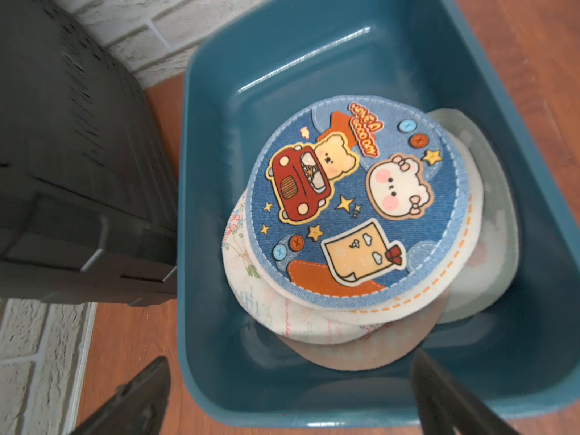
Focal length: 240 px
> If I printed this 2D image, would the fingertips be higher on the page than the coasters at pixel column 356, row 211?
no
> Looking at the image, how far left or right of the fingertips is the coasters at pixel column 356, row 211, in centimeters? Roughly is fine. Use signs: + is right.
5
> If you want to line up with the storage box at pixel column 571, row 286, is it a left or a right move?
right
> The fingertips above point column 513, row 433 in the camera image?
yes
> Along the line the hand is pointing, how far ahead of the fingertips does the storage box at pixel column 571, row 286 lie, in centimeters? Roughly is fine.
3
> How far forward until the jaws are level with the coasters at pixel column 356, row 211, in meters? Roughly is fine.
0.12
